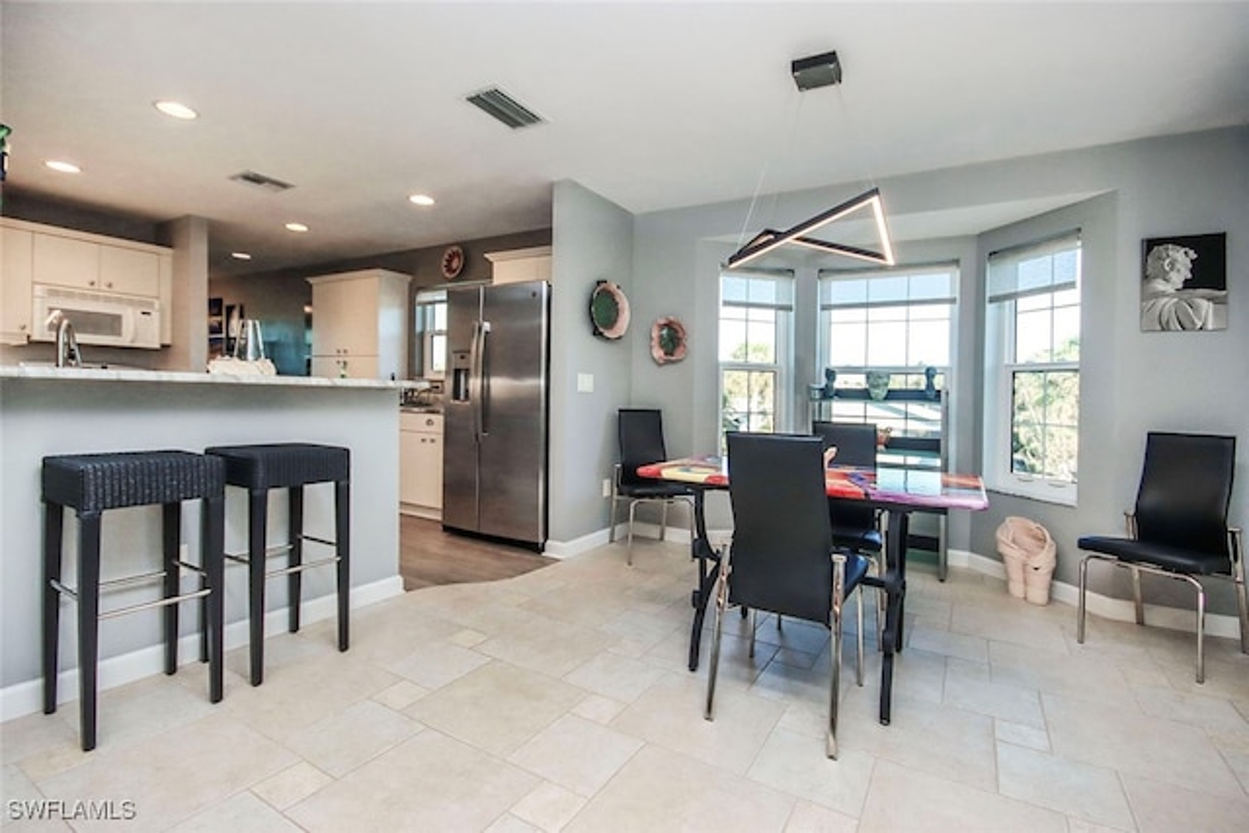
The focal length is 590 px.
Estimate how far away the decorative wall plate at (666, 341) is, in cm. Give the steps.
Endpoints: (668, 316), (668, 364)
Actual size ~ 35.9 cm
Size in the image = 364 - 316 = 48 px
Depth = focal length * actual size / size in the image = 590 * 35.9 / 48 = 441.3 cm
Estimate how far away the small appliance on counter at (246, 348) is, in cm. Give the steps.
Endpoints: (207, 366), (276, 366)
Actual size ~ 28.5 cm
Size in the image = 276 - 207 = 69 px
Depth = focal length * actual size / size in the image = 590 * 28.5 / 69 = 243.7 cm
